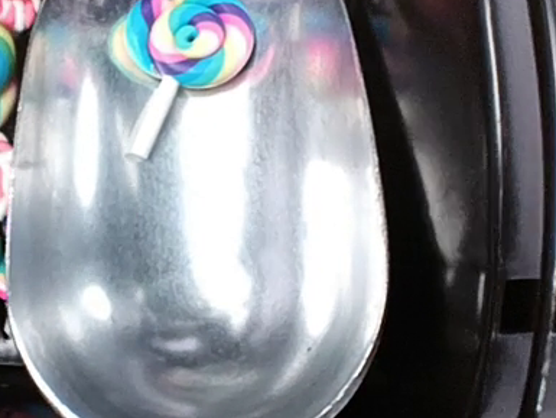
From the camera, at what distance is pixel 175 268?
9.5 centimetres

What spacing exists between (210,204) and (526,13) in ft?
0.224

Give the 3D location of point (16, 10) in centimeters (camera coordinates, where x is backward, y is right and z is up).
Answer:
(-10.1, -6.0, 4.9)

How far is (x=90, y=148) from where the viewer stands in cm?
9.5

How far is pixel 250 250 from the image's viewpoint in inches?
3.84

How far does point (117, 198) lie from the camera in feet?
0.313

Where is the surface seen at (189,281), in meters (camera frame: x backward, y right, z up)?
(-0.095, -0.017, -0.014)

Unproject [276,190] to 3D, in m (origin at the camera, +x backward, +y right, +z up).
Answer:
(-0.100, 0.000, 0.004)

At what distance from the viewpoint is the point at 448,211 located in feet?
0.233

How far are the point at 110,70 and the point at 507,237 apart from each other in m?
0.083

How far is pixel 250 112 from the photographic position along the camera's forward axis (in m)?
0.104

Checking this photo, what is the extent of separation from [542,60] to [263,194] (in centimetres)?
5.9

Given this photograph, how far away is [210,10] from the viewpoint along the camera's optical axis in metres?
0.101

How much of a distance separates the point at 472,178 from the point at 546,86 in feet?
0.054

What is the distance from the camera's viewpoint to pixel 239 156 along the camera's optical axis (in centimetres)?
10.2

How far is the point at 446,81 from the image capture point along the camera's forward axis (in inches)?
2.78
